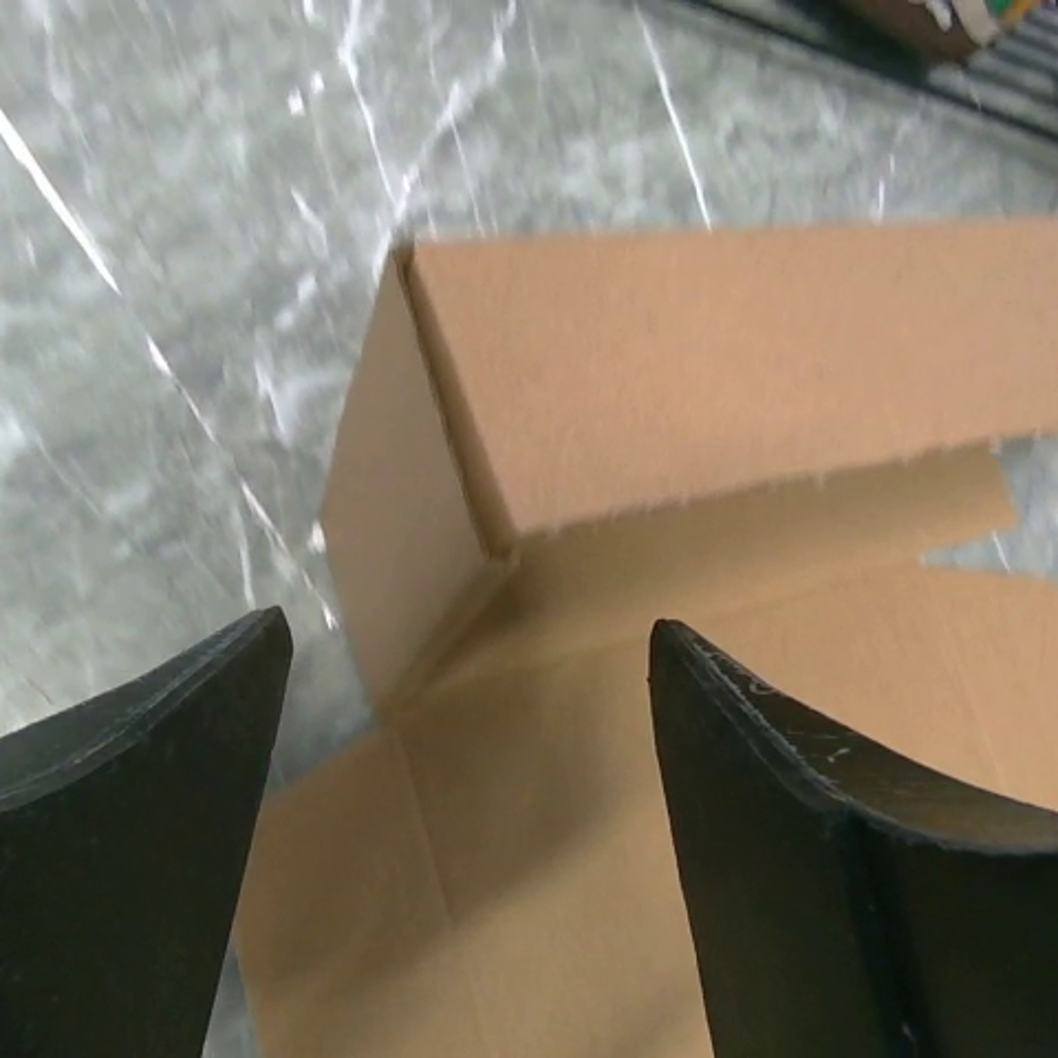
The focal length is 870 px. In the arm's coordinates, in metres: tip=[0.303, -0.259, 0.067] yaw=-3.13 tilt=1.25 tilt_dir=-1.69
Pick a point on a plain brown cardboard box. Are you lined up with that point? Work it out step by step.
Plain brown cardboard box: at (726, 430)
Going straight down, the gripper lands at: (465, 637)
Gap right in the image ≈ 0.024 m
Gap up in the image ≈ 0.023 m
Image right, in the arm's axes = (cos(yaw), sin(yaw)) = (cos(-3.13), sin(-3.13)) = (-1.000, -0.012)
Image up, in the arm's axes = (-sin(yaw), cos(yaw)) = (0.012, -1.000)
Move = gap right * image right + gap up * image up = 0.024 * (-1.000, -0.012) + 0.023 * (0.012, -1.000) = (-0.024, -0.023) m
New position = tip + move = (0.303, -0.259) + (-0.024, -0.023) = (0.279, -0.282) m
Length of the move = sqrt((-0.024)^2 + (-0.023)^2) = 0.033 m
Lined up (within 0.02 m)? 0.033 >= 0.02, so no
